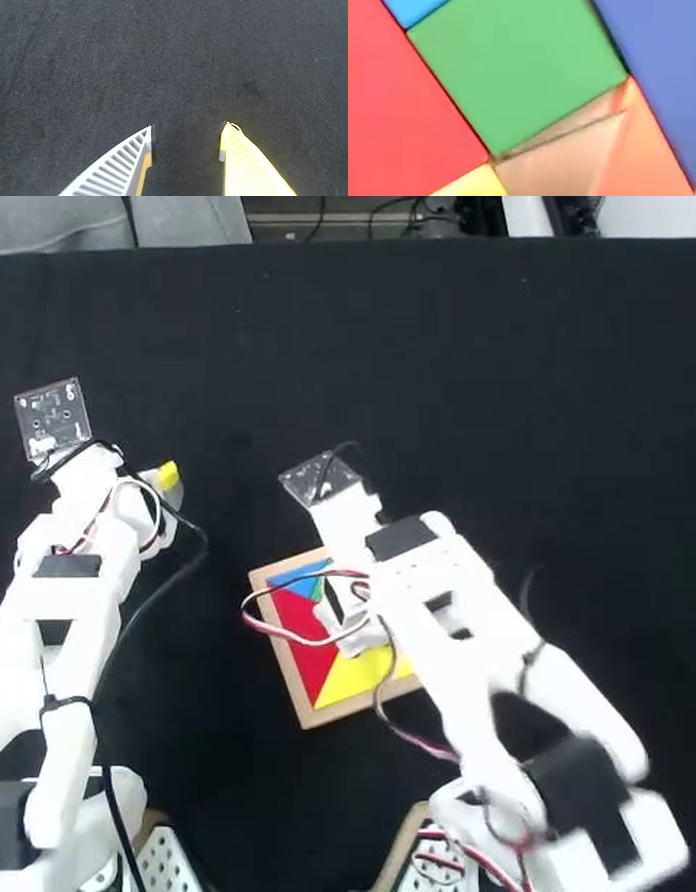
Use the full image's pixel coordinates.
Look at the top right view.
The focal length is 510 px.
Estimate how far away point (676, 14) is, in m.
0.120
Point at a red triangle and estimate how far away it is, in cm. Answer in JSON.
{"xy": [359, 113], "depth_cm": 13.1}
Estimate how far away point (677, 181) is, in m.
0.139
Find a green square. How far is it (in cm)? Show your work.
Position in the image: (517, 58)
Edge pixels: (452, 97), (588, 4)
Apparent span = sqrt((588 - 452)^2 + (97 - 4)^2) = 165 px
Real span ≈ 3.9 cm
Distance from the camera = focal length * real span / apparent span = 510 * 3.9 / 165 = 12.1 cm
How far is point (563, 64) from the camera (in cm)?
12.4
